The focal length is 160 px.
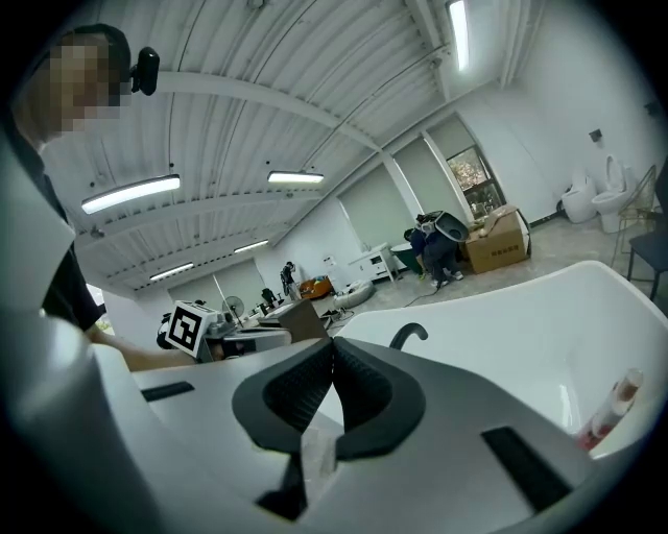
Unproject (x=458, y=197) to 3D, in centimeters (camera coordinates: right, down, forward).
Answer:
(243.0, -129.9, 257.2)

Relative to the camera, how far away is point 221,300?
434.2cm

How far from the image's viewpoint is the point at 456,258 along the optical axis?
2515 mm

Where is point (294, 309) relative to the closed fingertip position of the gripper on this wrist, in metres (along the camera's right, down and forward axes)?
(-0.468, 0.475, 1.611)

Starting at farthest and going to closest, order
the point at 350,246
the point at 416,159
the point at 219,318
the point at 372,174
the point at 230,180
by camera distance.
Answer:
the point at 350,246
the point at 372,174
the point at 416,159
the point at 230,180
the point at 219,318

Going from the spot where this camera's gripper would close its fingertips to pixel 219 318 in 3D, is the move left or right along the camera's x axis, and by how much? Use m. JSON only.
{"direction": "left", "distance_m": 0.200}

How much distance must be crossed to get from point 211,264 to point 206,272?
0.309 metres

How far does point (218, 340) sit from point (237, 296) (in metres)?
5.342

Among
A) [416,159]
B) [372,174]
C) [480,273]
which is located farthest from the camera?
[372,174]

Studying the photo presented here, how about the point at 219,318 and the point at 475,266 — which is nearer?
the point at 219,318

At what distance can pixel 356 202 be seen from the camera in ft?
12.850

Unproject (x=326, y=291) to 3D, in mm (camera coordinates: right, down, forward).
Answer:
(-343, 928, 5017)

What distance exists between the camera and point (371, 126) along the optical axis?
7.683 ft

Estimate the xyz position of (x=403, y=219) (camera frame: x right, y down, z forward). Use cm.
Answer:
(150.8, -97.9, 337.2)

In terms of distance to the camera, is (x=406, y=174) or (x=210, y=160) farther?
(x=406, y=174)

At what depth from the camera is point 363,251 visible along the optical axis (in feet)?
13.691

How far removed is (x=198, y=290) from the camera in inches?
157.29

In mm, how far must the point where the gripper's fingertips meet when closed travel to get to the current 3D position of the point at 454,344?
1006

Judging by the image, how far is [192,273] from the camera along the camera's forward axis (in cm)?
384.2

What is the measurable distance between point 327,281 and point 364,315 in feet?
12.976

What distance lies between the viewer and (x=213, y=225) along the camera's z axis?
3.010 metres

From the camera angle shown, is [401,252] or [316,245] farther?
[316,245]

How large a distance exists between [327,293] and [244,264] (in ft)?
9.569

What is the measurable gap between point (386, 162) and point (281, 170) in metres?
2.265

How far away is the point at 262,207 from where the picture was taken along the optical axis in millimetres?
3502

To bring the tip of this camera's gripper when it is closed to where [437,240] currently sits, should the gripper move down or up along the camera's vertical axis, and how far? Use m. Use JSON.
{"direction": "up", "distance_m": 0.349}

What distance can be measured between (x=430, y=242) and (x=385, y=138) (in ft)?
7.862
